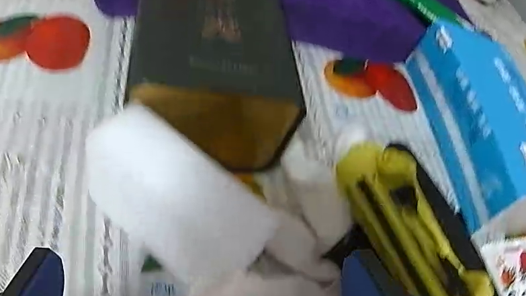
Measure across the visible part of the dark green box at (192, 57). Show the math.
Real span ≈ 7.6 cm
Edges: (131, 49), (297, 71)
Span in pixels = √((297 − 131)² + (71 − 49)²) = 167 px
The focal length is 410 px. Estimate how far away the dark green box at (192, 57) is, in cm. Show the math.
Distance from the camera = focal length × real span ÷ span in pixels = 410 × 7.6 ÷ 167 = 18.7 cm
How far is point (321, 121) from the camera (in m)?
0.26
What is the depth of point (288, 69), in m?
0.18
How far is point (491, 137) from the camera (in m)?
0.21
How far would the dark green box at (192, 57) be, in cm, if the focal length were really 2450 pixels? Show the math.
Distance from the camera = focal length × real span ÷ span in pixels = 2450 × 7.6 ÷ 167 = 111.5 cm
